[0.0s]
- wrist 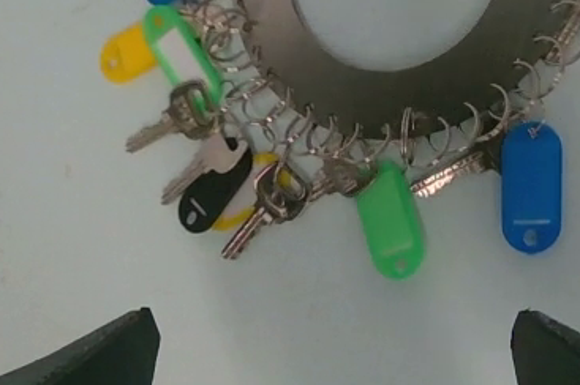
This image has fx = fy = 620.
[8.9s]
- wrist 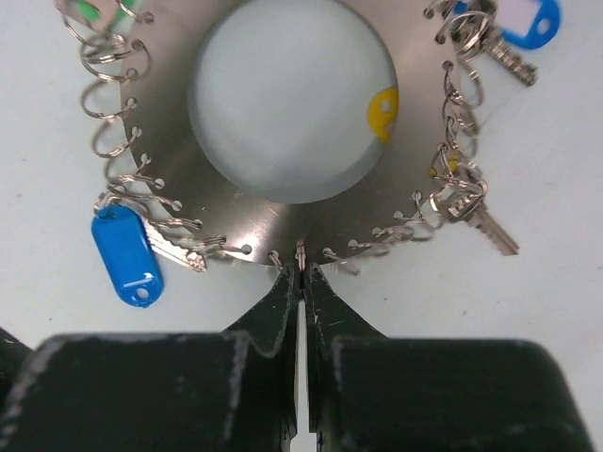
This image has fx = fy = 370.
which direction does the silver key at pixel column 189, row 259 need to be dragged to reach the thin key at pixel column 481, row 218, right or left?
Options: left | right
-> right
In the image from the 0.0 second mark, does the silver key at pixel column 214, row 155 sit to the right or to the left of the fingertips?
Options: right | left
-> left
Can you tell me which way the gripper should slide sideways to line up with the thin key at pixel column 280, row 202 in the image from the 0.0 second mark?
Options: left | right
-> left
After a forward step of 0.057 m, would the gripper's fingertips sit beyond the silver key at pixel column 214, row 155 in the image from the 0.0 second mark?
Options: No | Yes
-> No
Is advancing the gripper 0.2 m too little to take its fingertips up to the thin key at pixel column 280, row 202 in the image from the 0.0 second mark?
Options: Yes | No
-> No
